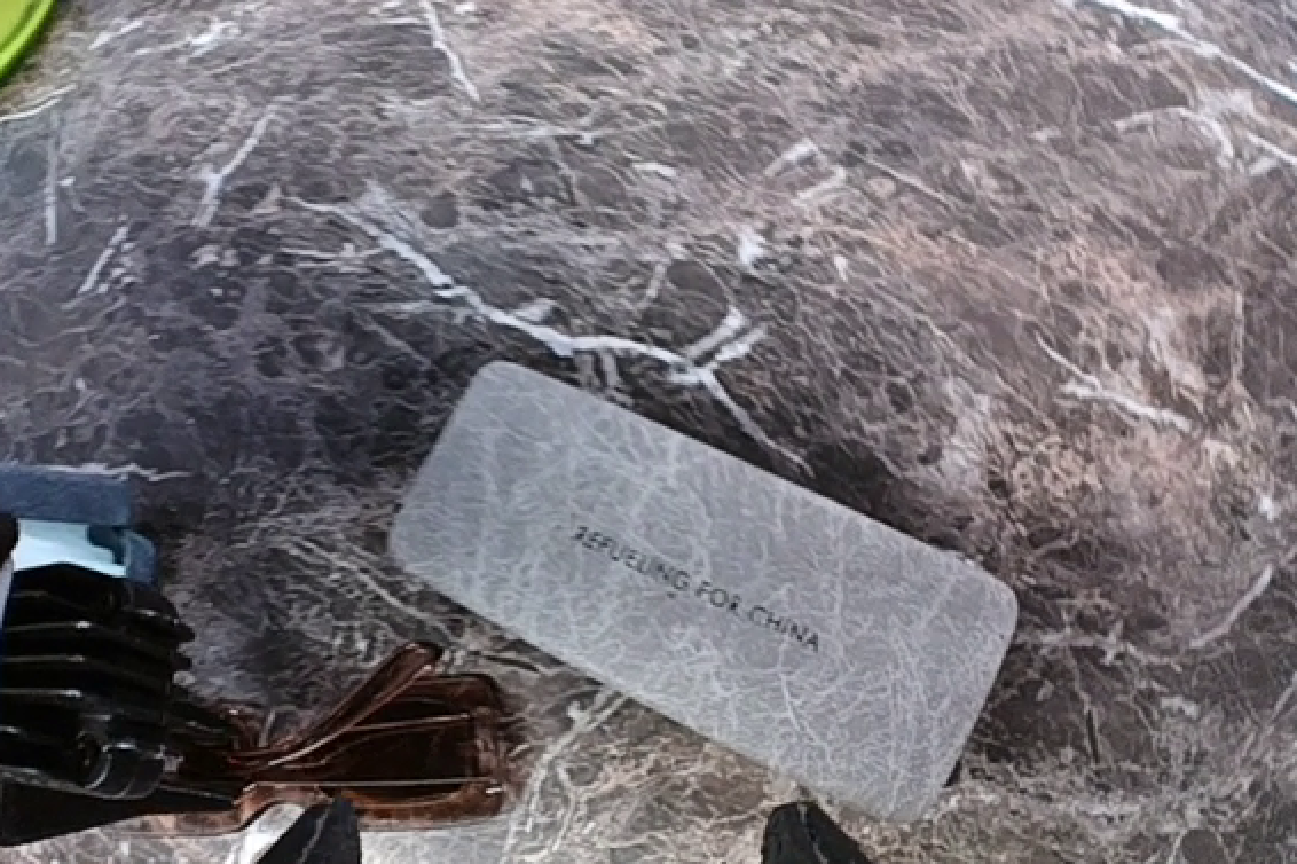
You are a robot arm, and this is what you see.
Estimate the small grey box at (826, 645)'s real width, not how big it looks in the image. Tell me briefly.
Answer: About 64 millimetres across.
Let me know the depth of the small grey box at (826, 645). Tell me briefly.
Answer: 176 millimetres, roughly.
